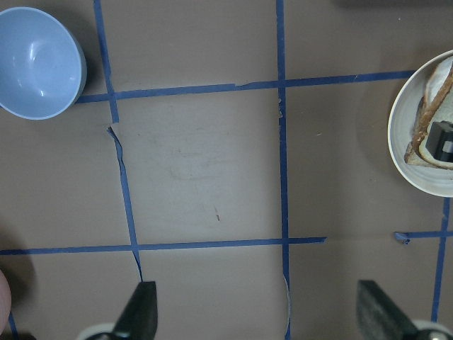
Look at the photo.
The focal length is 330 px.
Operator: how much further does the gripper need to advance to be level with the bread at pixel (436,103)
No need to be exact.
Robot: 26 cm
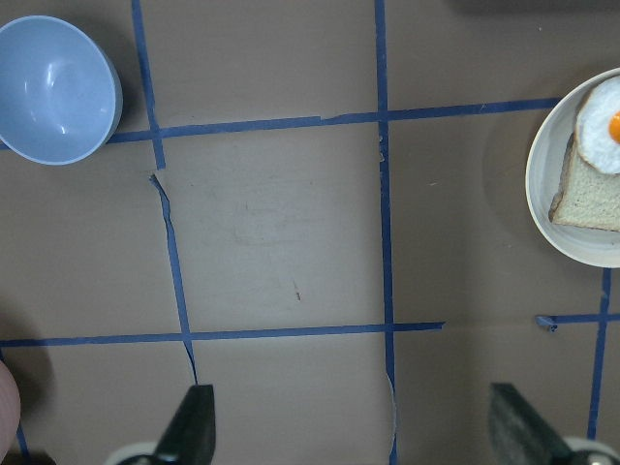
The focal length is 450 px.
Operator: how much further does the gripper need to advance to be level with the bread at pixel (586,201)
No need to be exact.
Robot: 30 cm
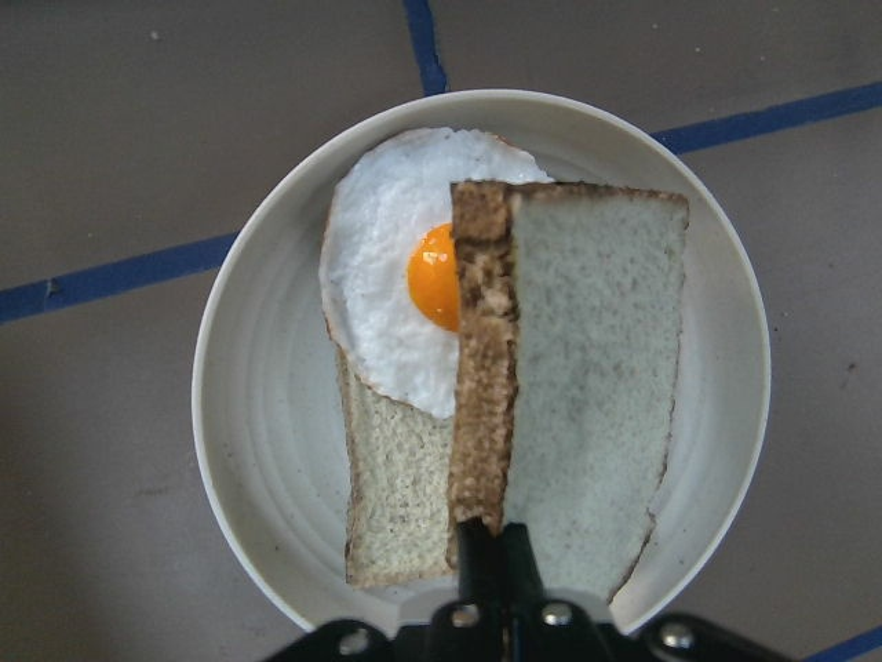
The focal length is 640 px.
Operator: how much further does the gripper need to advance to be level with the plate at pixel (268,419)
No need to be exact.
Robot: 5 cm
